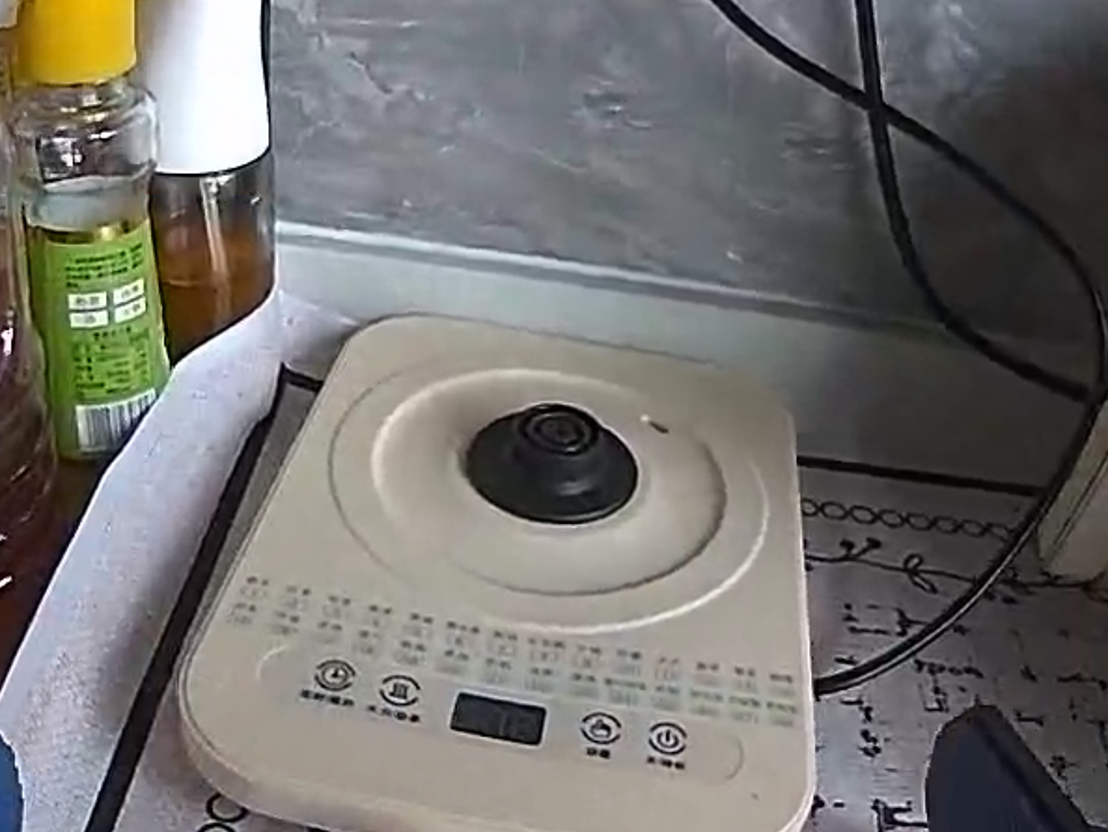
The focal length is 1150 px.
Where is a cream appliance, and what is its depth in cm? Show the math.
Location: (504, 620)
Edge pixels: (237, 551), (807, 649)
Size in the image = sqrt((807 - 237)**2 + (649 - 551)**2) = 578 px
Real size ~ 17.1 cm
Depth = focal length * real size / size in the image = 1150 * 17.1 / 578 = 34.0 cm
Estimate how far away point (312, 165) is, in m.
0.441
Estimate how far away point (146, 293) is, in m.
0.347
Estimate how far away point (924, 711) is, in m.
0.340
